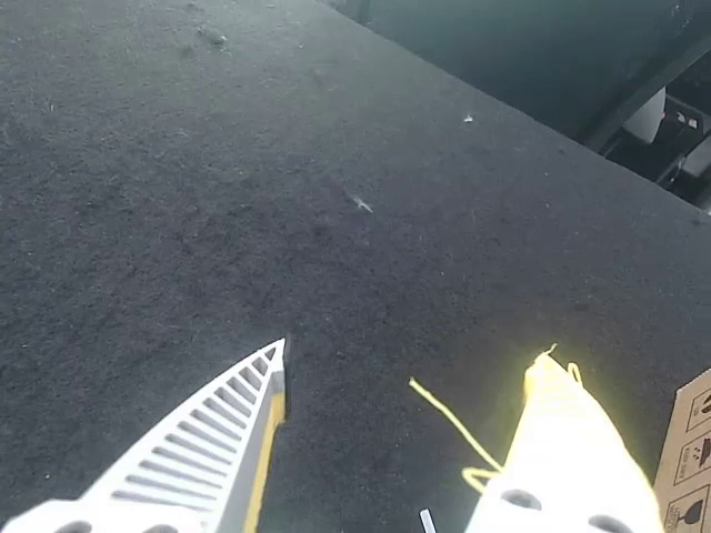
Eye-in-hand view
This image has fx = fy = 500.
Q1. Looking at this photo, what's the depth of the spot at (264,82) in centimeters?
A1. 34.3

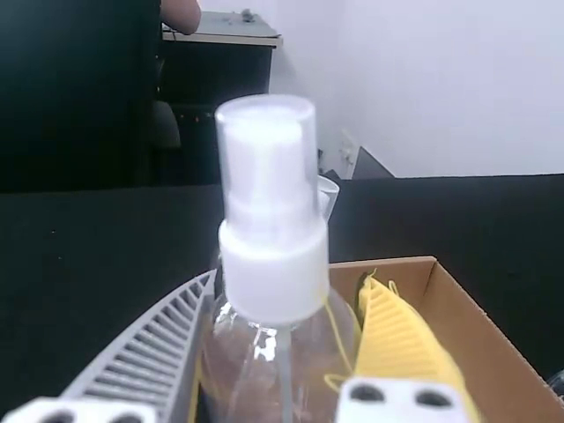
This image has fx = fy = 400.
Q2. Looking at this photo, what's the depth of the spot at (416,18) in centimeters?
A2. 111.2

